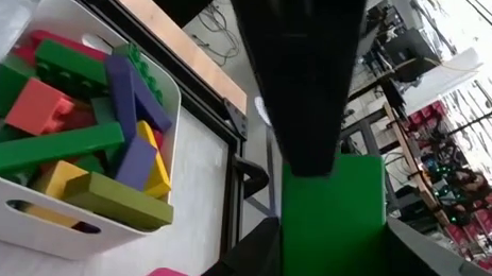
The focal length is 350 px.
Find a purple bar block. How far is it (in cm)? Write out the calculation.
Location: (137, 162)
Edge pixels: (124, 157), (150, 168)
Size in the image = sqrt((150 - 124)**2 + (168 - 157)**2) = 28 px
True size ~ 2.2 cm
Depth = focal length * true size / size in the image = 350 * 2.2 / 28 = 27.5 cm
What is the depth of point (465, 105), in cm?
409.6
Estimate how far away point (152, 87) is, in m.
0.347
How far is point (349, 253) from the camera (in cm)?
9.7
